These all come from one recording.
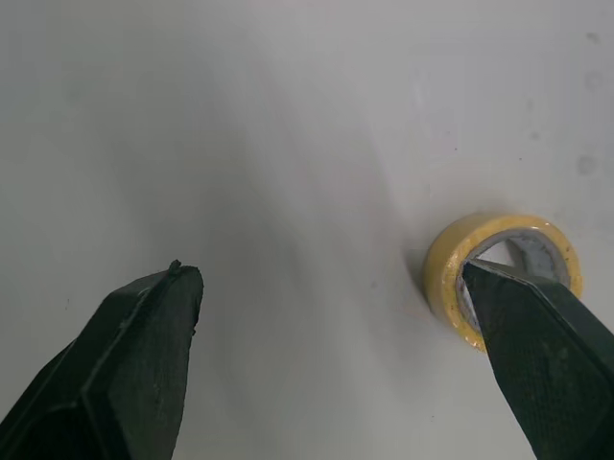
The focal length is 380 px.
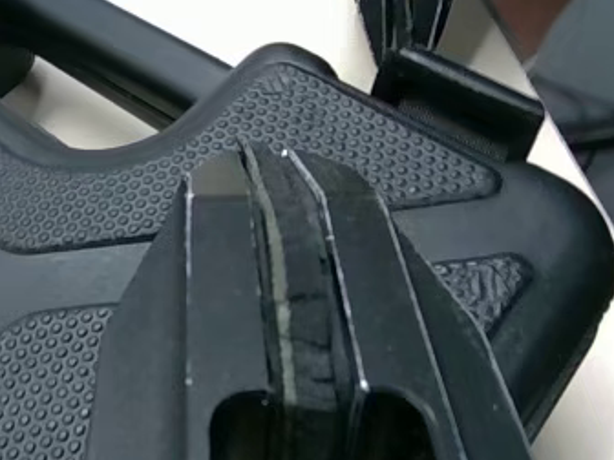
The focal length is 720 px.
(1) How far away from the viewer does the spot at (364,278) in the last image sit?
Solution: 2.6 in
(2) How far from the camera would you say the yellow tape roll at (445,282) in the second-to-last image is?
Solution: 4.4 in
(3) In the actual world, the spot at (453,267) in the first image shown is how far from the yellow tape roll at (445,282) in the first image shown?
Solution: 0.2 in
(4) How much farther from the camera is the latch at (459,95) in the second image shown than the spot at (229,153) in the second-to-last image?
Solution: 1.0 in
